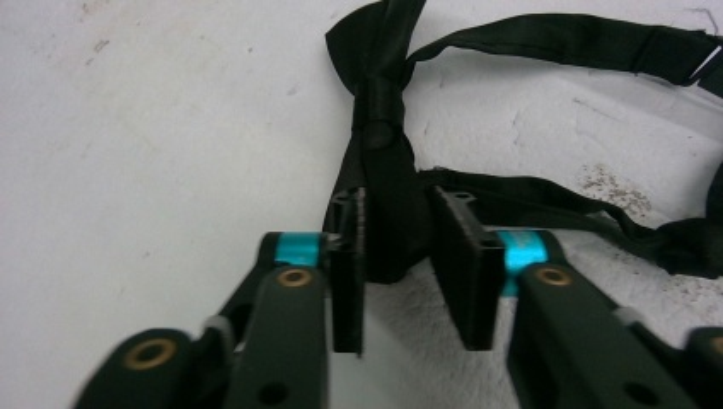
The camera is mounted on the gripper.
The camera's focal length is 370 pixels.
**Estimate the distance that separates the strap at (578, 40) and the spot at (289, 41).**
They're about 4.2 inches apart.

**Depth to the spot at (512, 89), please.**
Approximately 4.9 inches.

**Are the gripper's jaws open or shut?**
The jaws are open, with a gap between them.

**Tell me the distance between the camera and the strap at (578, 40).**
That's 4.6 inches.

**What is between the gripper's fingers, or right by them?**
Part of the black fabric bow tie is between the fingers, though it doesn't look firmly gripped.

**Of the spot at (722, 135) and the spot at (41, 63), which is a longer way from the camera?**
Farther: the spot at (41, 63)

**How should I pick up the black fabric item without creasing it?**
Gently, with a light grip.

